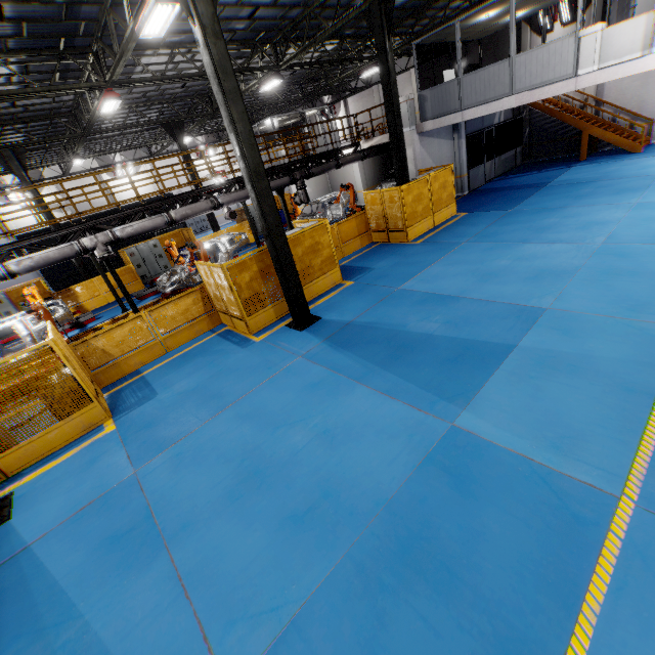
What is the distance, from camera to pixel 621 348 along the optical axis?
5574 millimetres

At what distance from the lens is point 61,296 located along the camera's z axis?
16938mm

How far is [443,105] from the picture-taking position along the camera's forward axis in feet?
46.8

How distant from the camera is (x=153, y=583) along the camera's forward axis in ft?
13.6

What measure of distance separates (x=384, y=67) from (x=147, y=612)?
50.8ft

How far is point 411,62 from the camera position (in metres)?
25.3

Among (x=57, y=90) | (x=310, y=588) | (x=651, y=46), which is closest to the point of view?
(x=310, y=588)

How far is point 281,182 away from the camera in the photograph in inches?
588

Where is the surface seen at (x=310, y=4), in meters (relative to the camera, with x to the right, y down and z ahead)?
(-0.66, -12.55, 12.73)

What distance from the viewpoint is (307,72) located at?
73.2 ft

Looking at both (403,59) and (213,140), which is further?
(213,140)

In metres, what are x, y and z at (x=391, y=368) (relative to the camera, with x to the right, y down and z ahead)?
(1.31, 0.85, 6.70)

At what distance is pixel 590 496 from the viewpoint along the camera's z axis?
147 inches

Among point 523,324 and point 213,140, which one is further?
point 213,140

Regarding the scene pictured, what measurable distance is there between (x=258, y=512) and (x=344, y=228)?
1180 centimetres

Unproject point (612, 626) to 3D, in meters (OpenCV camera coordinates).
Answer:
(2.46, 2.58, 2.82)

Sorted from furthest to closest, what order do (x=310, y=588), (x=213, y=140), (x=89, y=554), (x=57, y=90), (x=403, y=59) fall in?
(x=213, y=140) → (x=403, y=59) → (x=57, y=90) → (x=89, y=554) → (x=310, y=588)

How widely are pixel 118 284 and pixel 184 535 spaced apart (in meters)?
10.4

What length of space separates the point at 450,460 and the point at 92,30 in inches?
604

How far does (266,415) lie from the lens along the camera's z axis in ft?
21.1

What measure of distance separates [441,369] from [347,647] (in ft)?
14.3

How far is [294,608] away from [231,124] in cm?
847
